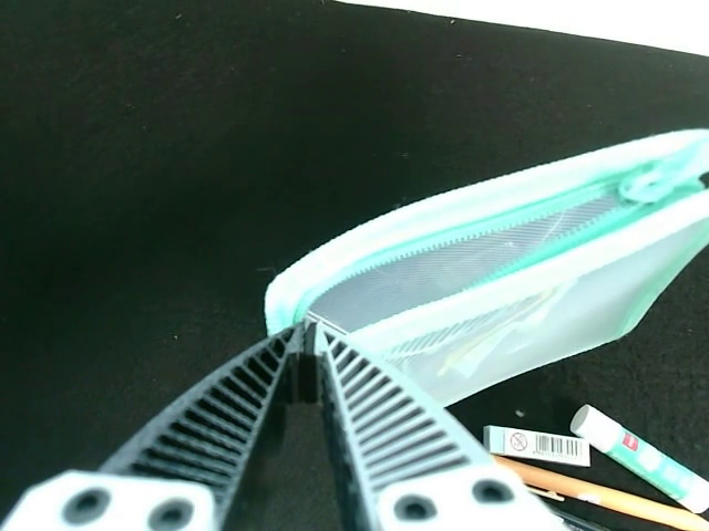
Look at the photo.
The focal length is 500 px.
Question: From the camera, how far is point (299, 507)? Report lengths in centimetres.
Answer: 25.7 cm

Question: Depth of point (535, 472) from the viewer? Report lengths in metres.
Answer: 0.255 m

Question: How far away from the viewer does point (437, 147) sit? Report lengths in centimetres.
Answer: 27.5 cm

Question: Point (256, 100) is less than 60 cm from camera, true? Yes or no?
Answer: yes

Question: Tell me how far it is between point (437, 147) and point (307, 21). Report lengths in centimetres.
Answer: 9.8 cm

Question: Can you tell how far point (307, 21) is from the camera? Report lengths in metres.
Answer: 0.275 m

